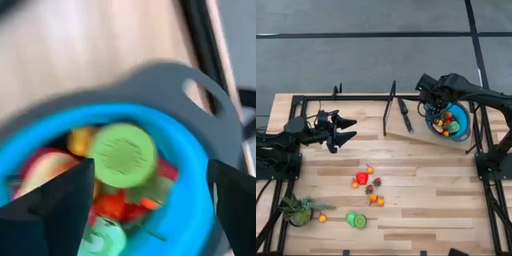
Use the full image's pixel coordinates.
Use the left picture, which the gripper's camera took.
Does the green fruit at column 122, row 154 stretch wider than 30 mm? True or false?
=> True
